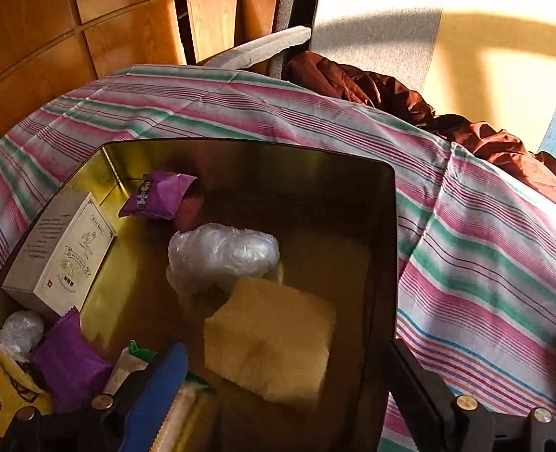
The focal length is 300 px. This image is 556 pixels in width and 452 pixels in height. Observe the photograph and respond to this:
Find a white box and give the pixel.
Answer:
(61, 256)

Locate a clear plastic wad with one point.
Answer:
[223, 253]

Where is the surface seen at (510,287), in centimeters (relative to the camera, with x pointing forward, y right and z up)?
(18.7, 19.4, -4.5)

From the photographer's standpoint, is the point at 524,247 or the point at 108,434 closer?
the point at 108,434

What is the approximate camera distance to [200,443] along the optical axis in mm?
134

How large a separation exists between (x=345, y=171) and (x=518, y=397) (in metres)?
0.216

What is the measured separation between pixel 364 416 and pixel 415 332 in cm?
7.7

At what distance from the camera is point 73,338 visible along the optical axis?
0.147 m

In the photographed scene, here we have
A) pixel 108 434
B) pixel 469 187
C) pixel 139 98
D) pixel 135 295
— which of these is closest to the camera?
pixel 108 434

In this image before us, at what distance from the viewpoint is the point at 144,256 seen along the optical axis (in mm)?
224

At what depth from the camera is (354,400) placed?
0.478ft

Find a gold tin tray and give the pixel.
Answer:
(377, 222)

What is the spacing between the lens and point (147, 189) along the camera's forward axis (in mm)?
229

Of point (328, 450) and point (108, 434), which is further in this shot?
point (328, 450)

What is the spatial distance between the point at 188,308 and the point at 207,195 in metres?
0.111

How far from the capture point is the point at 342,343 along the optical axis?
0.171m

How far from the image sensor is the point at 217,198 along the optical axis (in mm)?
262

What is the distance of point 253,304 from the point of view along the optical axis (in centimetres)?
15.4

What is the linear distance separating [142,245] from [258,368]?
15.5 centimetres

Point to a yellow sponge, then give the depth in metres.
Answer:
(271, 338), 0.140 metres

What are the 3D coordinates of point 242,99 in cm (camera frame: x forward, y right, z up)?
(38.7, -4.9, 17.8)
